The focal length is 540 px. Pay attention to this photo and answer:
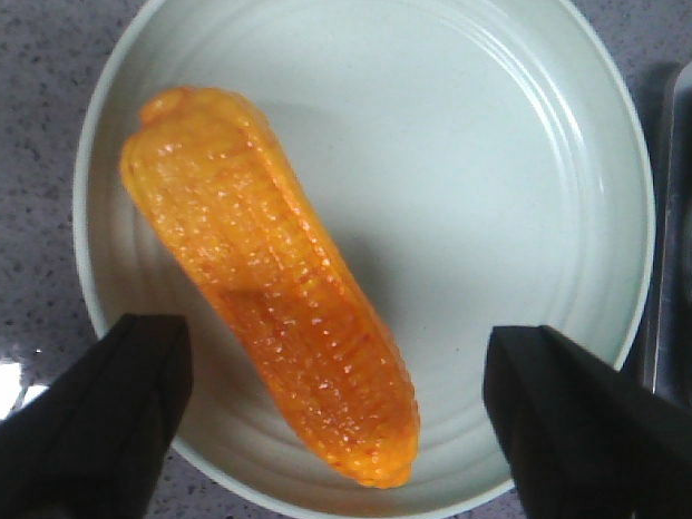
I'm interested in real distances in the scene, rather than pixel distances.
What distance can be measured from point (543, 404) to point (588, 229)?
0.487 ft

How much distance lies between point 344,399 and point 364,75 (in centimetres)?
11.5

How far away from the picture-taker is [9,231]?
16.6 centimetres

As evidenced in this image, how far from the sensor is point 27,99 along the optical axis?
168 mm

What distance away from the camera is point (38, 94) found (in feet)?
0.55

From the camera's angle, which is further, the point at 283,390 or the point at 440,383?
the point at 440,383

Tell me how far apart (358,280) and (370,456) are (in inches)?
2.48

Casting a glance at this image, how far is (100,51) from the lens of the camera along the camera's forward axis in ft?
0.57

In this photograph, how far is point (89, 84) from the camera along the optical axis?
17.3 centimetres

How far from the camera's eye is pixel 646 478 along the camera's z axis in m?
0.07

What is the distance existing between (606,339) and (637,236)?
4.1 centimetres

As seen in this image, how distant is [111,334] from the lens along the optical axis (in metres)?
0.10

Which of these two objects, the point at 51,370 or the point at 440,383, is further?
the point at 440,383

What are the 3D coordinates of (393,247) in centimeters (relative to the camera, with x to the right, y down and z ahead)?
(1.8, -0.4, 20.1)

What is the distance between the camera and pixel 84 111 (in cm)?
17.3

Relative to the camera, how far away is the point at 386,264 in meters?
0.20

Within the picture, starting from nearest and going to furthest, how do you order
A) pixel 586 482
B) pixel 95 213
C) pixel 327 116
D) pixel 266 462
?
pixel 586 482
pixel 95 213
pixel 266 462
pixel 327 116

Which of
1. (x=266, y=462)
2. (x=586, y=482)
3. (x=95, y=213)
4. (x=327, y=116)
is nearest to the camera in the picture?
(x=586, y=482)

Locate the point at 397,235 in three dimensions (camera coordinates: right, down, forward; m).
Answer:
(0.019, -0.009, 0.201)

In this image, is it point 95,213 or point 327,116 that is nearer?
point 95,213

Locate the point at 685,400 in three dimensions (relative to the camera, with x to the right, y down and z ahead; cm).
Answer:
(12.9, 5.3, 21.2)

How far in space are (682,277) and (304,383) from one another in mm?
159

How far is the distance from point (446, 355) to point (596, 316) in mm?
60
